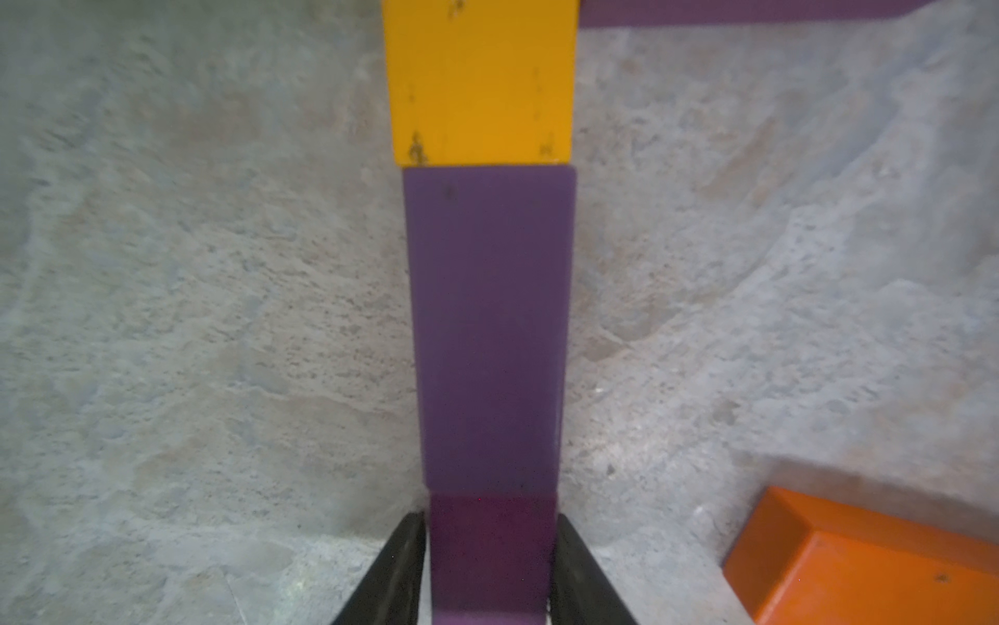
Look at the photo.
Tell the distance of the fingers tips to the amber block at [823, 561]. (in centimeters) Round it. Number only. Answer: 8
Q: how far are the fingertips from the dark purple block at [490, 535]? (in centimeters) Round it. Number only. Answer: 2
